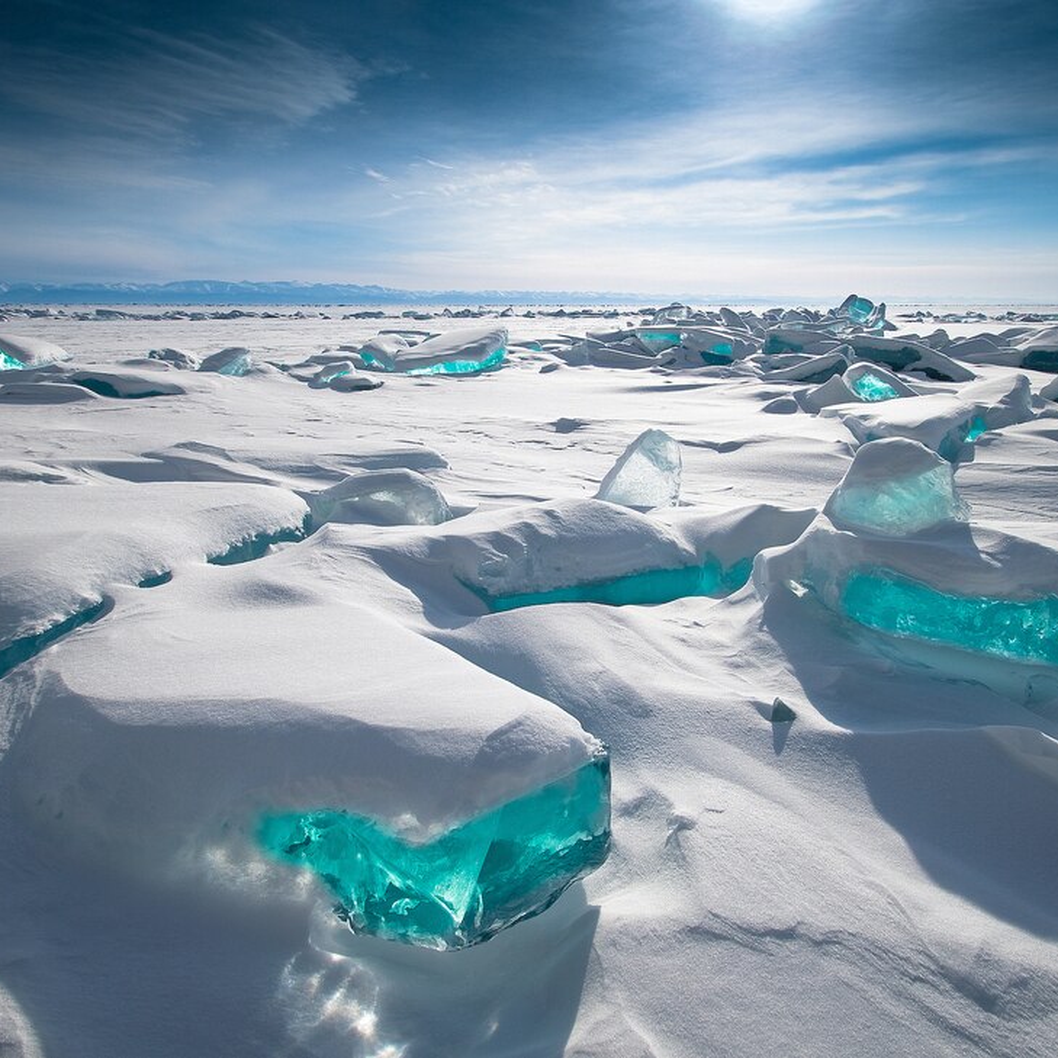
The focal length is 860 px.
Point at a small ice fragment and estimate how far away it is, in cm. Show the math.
Pixel: (896, 491)
Opposite edges: (830, 495), (954, 486)
Apparent span = sqrt((954 - 830)^2 + (495 - 486)^2) = 124 px
True span ≈ 40.6 cm
Depth = focal length * true span / apparent span = 860 * 40.6 / 124 = 281.6 cm
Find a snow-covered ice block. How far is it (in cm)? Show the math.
Pixel: (309, 764)
Opposite edges: (39, 703), (605, 829)
Apparent span = sqrt((605 - 39)^2 + (829 - 703)^2) = 580 px
True span ≈ 112.7 cm
Depth = focal length * true span / apparent span = 860 * 112.7 / 580 = 167.1 cm
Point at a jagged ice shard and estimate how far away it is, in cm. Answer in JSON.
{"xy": [1026, 629], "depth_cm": 248.7}
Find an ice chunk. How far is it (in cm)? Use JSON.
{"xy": [63, 547], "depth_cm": 244.8}
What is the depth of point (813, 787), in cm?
197.1
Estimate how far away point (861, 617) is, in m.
2.619
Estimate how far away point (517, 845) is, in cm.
163.2
